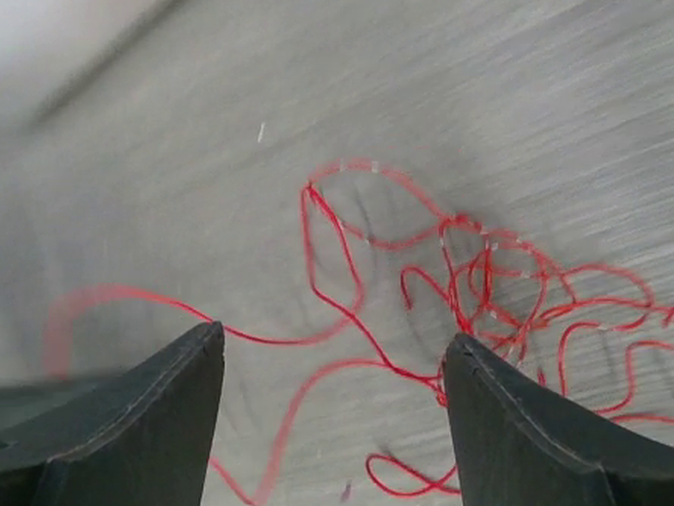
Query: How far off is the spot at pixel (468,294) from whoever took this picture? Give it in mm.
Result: ~250mm.
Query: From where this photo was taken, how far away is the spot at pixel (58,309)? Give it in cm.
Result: ~34cm.
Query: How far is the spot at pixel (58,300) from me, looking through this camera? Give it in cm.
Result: ~34cm.
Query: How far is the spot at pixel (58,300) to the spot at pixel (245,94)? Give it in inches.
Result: ~6in.
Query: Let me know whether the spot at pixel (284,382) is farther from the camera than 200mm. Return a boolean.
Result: True
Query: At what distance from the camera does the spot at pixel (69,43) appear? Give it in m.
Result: ~0.29m.
